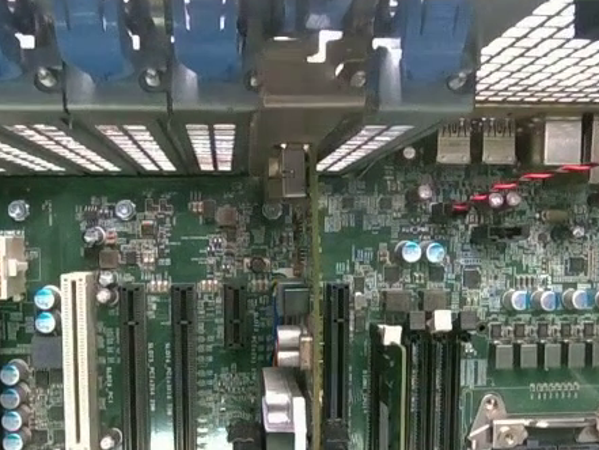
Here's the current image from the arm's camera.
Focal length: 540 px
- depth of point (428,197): 21 cm
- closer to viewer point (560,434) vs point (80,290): Point (80,290)
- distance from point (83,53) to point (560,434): 24 cm
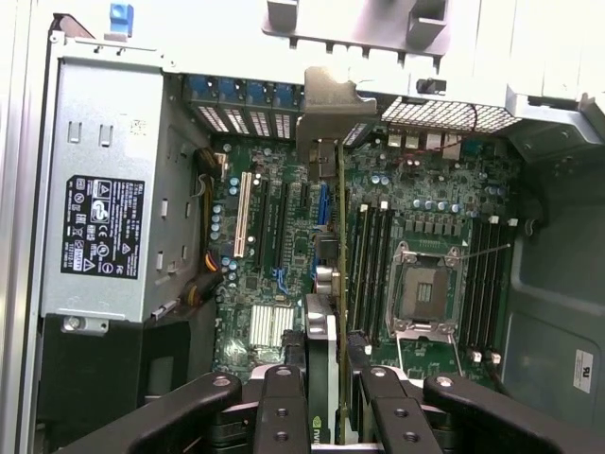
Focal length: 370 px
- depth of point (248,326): 39 cm
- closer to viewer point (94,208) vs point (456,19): Point (94,208)
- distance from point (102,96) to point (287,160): 19 cm
